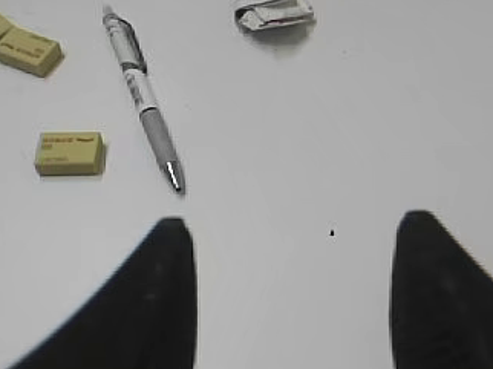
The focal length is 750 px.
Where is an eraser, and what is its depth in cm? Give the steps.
Location: (68, 153)
Edges: (37, 153), (104, 153)
Size in pixels = 104 − 37 = 67 px
Actual size ≈ 3.3 cm
Distance = focal length × actual size ÷ size in pixels = 750 × 3.3 ÷ 67 = 36.9 cm
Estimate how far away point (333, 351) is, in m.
0.327
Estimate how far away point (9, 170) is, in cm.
38.3
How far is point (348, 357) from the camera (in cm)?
32.5
